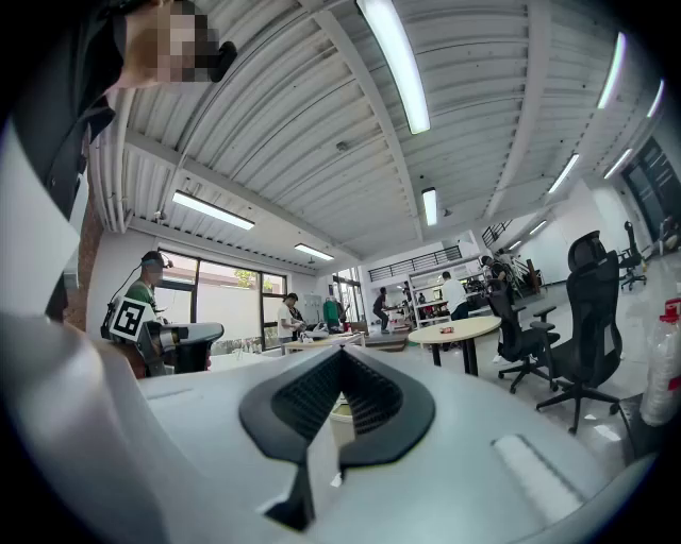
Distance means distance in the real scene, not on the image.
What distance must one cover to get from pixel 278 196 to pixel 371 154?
1444 millimetres

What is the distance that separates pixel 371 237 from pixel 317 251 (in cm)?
144.1

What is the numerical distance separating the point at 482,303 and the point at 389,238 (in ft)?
10.350

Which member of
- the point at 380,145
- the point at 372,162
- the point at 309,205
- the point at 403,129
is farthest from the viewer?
the point at 309,205

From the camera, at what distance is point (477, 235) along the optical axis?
3.543 meters

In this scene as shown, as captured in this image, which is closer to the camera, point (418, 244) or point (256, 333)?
point (256, 333)

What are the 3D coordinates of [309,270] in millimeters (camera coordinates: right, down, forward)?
(-1298, 112, 5604)

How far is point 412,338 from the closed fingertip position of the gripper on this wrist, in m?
1.710

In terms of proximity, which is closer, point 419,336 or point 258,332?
point 419,336

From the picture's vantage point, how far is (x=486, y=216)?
3.322 meters

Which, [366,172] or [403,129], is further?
[366,172]

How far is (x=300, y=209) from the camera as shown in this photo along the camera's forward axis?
2603 millimetres

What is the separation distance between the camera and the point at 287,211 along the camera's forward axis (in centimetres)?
256.0

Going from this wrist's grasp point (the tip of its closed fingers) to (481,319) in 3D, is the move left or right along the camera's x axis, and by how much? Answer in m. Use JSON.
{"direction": "right", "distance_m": 1.569}

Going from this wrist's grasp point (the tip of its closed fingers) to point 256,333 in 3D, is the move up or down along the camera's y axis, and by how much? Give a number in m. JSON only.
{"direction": "down", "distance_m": 1.649}

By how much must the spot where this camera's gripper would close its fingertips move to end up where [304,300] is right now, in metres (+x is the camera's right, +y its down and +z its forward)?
(-1.167, 0.897, 4.373)

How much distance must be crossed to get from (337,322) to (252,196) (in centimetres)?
501.3

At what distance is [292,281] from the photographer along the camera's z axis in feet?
15.971

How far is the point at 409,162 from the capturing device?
1.884 m

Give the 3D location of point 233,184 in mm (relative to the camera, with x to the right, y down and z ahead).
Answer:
(-1465, -1086, 1708)

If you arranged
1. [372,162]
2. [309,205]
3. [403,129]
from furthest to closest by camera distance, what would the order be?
[309,205] > [372,162] > [403,129]

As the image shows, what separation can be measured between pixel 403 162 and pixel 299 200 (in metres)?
1.600

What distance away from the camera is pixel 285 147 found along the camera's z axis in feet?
4.842

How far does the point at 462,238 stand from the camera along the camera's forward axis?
662.4cm

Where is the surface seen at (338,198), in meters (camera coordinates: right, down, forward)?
(-0.109, -1.123, 2.476)

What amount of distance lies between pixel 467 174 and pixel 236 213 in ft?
12.926

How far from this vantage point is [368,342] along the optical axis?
4266 millimetres
